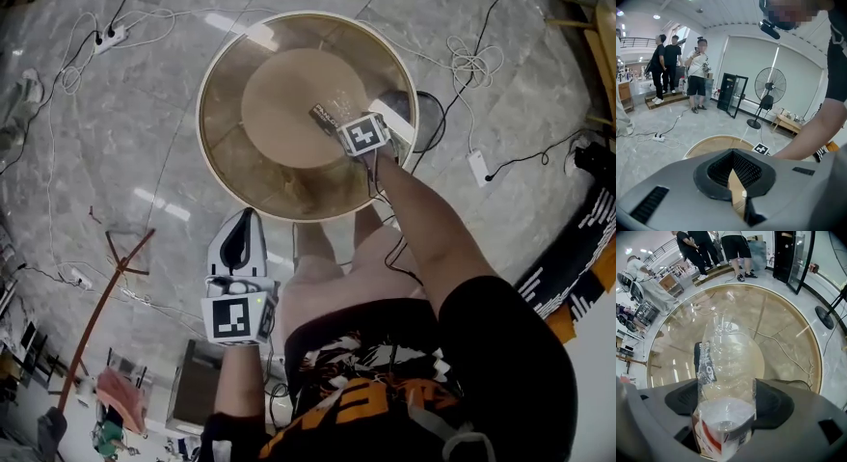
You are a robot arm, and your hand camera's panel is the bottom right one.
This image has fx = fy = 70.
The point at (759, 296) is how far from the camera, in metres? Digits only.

0.211

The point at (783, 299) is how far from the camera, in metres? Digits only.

0.162

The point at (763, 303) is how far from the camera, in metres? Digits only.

0.229

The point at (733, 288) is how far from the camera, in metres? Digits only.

0.209

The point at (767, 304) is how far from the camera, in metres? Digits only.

0.226

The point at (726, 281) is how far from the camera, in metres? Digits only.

1.228

